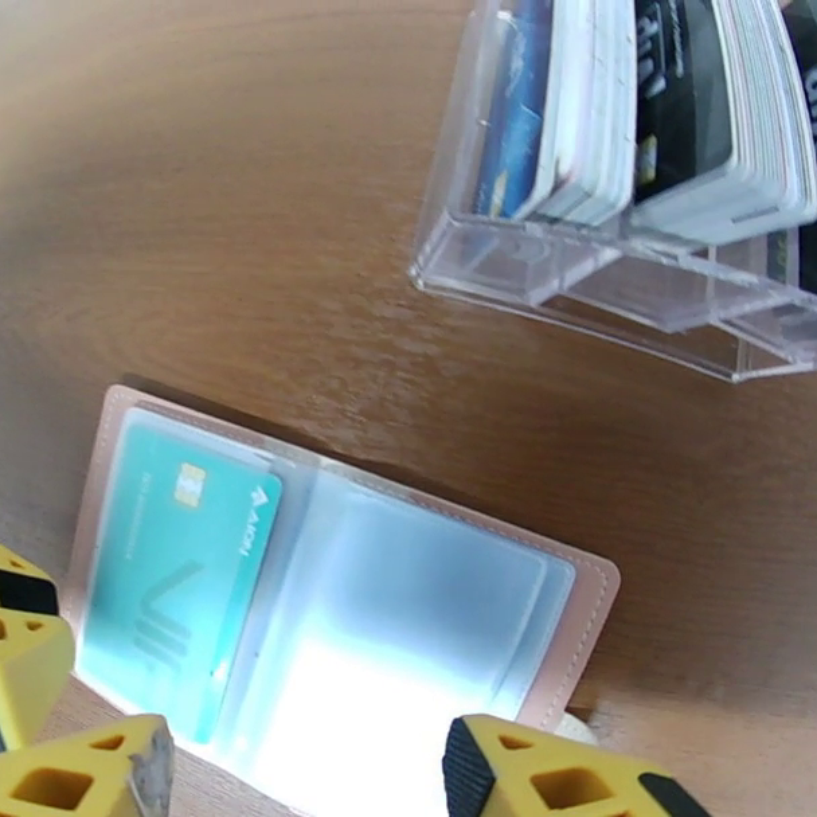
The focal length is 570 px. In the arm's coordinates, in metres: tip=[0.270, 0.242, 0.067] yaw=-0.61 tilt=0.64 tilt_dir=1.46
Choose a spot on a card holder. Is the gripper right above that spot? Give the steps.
Card holder: pixel (351, 610)
Where the gripper would land: (408, 647)
Gap right in the picture ≈ -0.016 m
Gap up in the picture ≈ 0.009 m
Picture right, in the arm's axes = (cos(yaw), sin(yaw)) = (cos(-0.61), sin(-0.61)) = (0.820, -0.573)
Picture up, in the arm's axes = (-sin(yaw), cos(yaw)) = (0.573, 0.820)
Move = gap right × picture right + gap up × picture up = -0.016 × (0.820, -0.573) + 0.009 × (0.573, 0.820) = (-0.008, 0.017) m
Goal = tip + move = (0.270, 0.242) + (-0.008, 0.017) = (0.262, 0.259) m
Length of the move = √((-0.008)² + 0.017²) = 0.019 m
Lined up (within 0.02 m)? 0.019 < 0.02, so yes
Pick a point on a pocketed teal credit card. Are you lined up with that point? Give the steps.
Pocketed teal credit card: pixel (187, 523)
Where the gripper would land: (408, 647)
Gap right in the picture ≈ -0.063 m
Gap up in the picture ≈ 0.032 m
Picture right, in the arm's axes = (cos(yaw), sin(yaw)) = (cos(-0.61), sin(-0.61)) = (0.820, -0.573)
Picture up, in the arm's axes = (-sin(yaw), cos(yaw)) = (0.573, 0.820)
Move = gap right × picture right + gap up × picture up = -0.063 × (0.820, -0.573) + 0.032 × (0.573, 0.820) = (-0.033, 0.062) m
Goal = tip + move = (0.270, 0.242) + (-0.033, 0.062) = (0.237, 0.304) m
Length of the move = √((-0.033)² + 0.062²) = 0.070 m
Lined up (within 0.02 m)? 0.070 ≥ 0.02, so no
